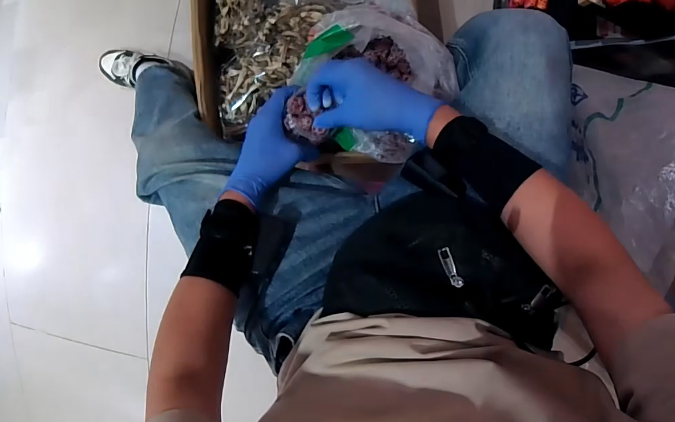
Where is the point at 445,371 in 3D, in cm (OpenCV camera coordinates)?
(8.7, 12.5, 30.1)

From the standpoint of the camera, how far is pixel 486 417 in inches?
9.75

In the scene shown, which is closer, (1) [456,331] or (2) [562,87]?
(1) [456,331]

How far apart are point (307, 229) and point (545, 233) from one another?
27.3 centimetres

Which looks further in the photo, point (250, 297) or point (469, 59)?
point (469, 59)

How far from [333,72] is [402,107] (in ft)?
0.336

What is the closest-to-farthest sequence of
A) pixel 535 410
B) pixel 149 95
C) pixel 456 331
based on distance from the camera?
1. pixel 535 410
2. pixel 456 331
3. pixel 149 95

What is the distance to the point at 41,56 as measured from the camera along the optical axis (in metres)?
0.987

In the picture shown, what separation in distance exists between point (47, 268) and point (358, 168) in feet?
3.418

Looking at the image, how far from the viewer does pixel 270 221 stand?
1.609ft

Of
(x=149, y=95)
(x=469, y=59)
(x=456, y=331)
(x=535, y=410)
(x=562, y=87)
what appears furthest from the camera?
(x=149, y=95)

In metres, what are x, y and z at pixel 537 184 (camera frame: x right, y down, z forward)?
(0.191, -0.031, 0.361)

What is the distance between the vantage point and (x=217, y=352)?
0.391m

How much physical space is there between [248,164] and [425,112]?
0.224m

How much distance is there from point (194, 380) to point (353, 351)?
15.3 centimetres

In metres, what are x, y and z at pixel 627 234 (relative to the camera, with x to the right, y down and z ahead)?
(0.317, 0.011, 0.368)

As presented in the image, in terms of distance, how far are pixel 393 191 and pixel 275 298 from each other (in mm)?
188

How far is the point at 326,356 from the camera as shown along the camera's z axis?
361 mm

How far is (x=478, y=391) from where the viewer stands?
275mm

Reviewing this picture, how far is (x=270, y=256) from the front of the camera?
46.7cm

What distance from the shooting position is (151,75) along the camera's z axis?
81.1 centimetres

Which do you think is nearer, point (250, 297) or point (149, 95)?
point (250, 297)

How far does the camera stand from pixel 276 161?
51.3 cm
